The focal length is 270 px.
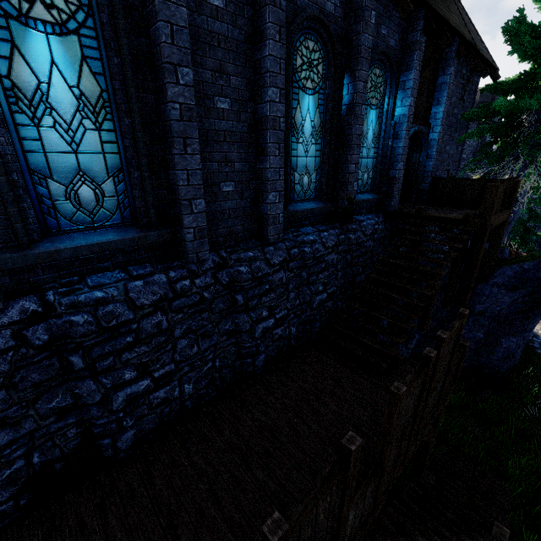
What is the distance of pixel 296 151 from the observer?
6.71 metres

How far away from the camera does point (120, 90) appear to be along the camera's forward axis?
157 inches

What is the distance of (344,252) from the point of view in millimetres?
8273

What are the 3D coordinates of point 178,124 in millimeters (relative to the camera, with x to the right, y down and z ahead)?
(-1442, -2293, 4254)

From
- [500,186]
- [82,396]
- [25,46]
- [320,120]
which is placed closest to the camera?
[25,46]

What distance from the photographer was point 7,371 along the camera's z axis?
11.6ft

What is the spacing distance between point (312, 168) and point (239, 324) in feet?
14.7

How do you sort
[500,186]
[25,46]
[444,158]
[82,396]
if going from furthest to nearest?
[444,158]
[500,186]
[82,396]
[25,46]

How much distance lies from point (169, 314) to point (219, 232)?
6.52ft

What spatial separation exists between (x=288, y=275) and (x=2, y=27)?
5.85 meters

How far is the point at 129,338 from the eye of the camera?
4.37 metres

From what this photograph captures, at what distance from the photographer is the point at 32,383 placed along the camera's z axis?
3.74 metres

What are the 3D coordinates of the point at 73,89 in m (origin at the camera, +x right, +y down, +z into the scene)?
(-2.69, -2.49, 3.71)

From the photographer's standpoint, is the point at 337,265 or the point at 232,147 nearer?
the point at 232,147

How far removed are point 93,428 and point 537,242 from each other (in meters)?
35.5

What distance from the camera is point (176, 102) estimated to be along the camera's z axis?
4.14 m

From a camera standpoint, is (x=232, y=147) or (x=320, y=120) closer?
(x=232, y=147)

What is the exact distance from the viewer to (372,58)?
291 inches

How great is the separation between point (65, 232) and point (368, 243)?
7999mm

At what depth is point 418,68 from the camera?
8.47m

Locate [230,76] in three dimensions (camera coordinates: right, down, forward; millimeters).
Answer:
(-746, -3606, 5027)

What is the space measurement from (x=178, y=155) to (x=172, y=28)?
5.51ft

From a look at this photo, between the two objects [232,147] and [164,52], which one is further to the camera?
[232,147]
